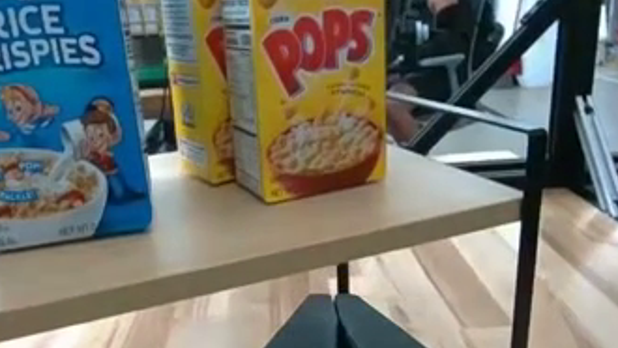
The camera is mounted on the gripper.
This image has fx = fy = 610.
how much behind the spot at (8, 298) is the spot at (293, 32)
7.3 centimeters
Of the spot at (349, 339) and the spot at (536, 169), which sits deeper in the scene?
The spot at (536, 169)
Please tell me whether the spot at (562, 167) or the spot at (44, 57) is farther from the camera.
The spot at (562, 167)
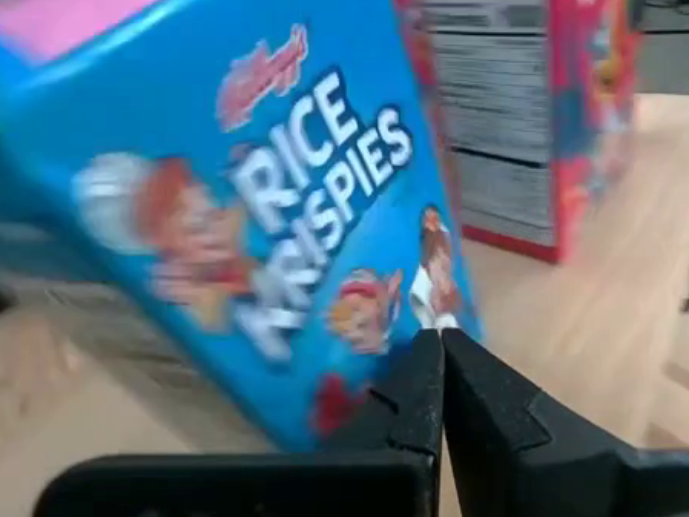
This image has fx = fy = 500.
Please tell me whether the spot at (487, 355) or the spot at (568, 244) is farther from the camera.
The spot at (568, 244)
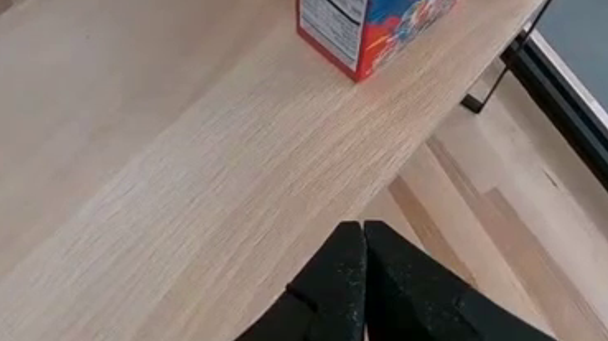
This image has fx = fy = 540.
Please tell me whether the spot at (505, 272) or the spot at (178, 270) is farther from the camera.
The spot at (505, 272)
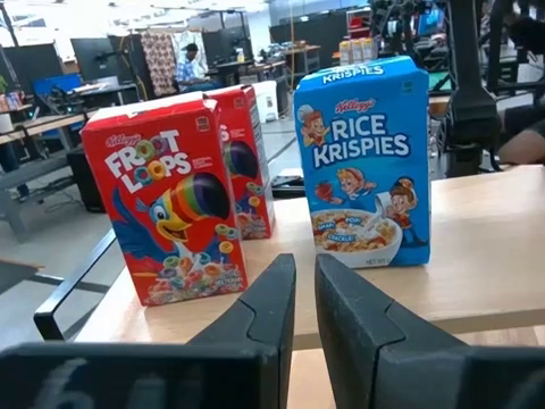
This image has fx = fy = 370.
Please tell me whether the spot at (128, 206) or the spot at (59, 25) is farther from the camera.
The spot at (59, 25)
